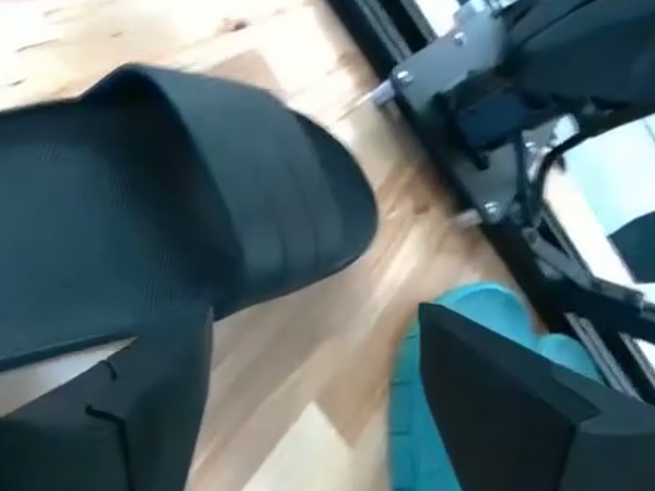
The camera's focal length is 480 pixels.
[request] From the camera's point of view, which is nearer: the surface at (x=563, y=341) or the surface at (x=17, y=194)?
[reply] the surface at (x=17, y=194)
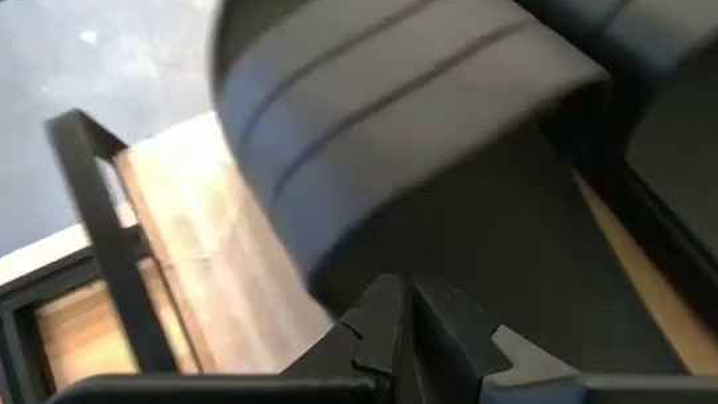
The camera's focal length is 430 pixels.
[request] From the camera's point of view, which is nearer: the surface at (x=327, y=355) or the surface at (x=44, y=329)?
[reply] the surface at (x=327, y=355)
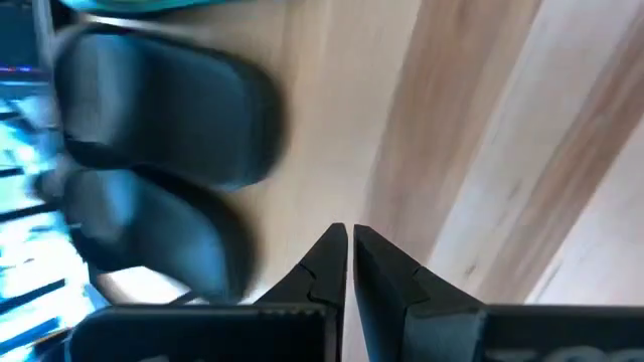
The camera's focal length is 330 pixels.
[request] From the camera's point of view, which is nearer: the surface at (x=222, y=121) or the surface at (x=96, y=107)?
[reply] the surface at (x=222, y=121)
